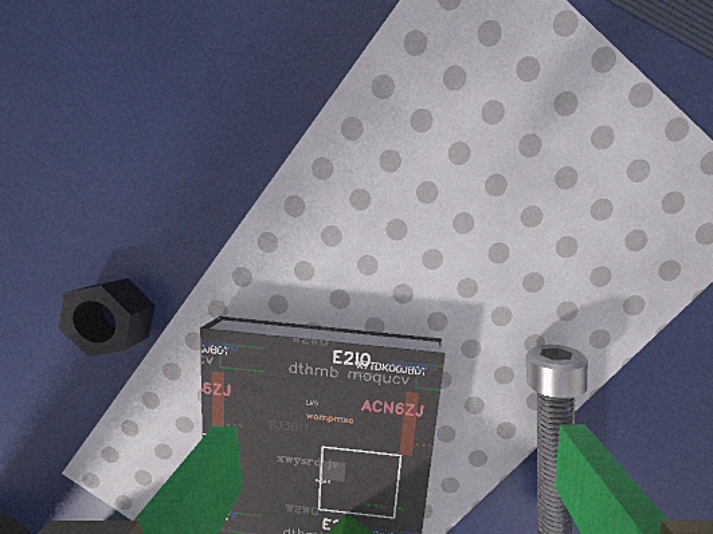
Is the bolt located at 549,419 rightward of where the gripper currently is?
Yes
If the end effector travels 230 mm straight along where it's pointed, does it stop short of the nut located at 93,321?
No
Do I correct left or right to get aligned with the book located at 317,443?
Easy: left.
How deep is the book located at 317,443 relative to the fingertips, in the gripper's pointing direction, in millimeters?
85 mm from the fingertips.
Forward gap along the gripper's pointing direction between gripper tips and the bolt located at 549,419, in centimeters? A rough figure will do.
Approximately 8 cm.
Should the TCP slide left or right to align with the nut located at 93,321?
Left for the nut located at 93,321.
